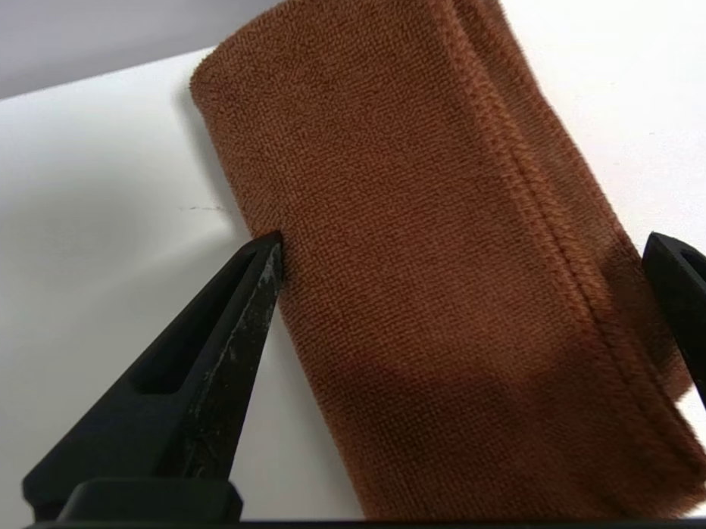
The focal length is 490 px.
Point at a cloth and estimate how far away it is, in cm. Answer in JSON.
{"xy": [426, 210], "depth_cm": 12.0}
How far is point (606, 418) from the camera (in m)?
0.11
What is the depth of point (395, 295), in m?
0.12
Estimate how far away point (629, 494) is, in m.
0.11
